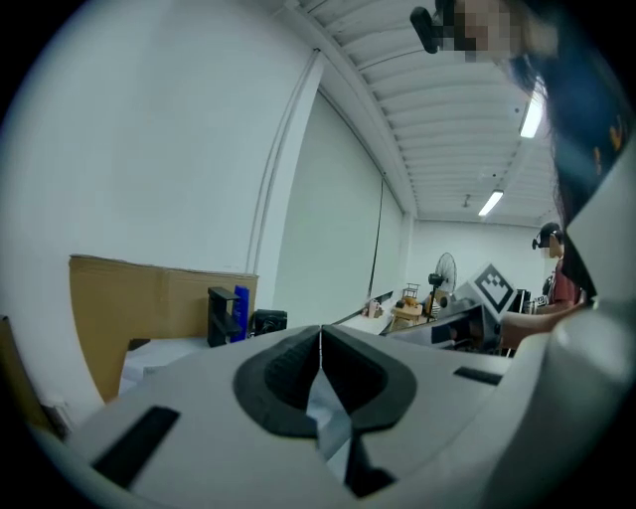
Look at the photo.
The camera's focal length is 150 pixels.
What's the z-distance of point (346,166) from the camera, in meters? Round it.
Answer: 1.29 m
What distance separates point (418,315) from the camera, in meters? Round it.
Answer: 2.06 m
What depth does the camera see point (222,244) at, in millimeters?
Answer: 442 mm
